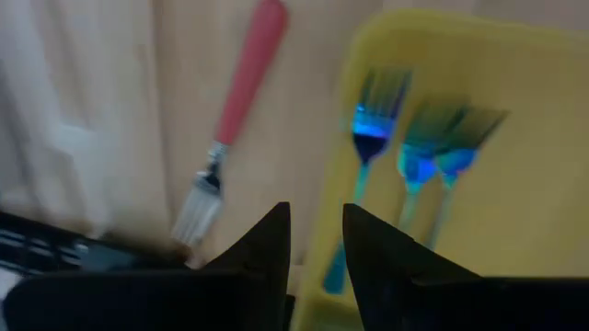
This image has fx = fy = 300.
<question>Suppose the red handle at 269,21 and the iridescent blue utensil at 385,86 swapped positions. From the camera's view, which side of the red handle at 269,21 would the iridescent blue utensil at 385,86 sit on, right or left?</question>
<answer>Left.</answer>
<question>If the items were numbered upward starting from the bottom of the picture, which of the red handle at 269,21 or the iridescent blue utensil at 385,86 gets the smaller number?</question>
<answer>The iridescent blue utensil.</answer>
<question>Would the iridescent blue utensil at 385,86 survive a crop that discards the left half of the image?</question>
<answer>Yes.</answer>
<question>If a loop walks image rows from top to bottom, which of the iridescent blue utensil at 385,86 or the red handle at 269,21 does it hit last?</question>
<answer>The iridescent blue utensil.</answer>
